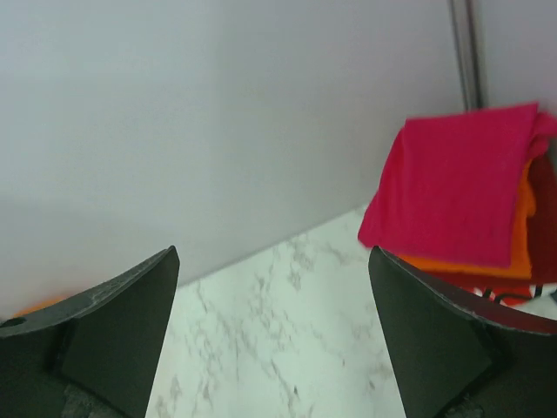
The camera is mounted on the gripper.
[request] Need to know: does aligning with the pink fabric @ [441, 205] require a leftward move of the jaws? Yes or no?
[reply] No.
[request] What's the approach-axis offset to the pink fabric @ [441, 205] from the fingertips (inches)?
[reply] I'd say 7.6 in.
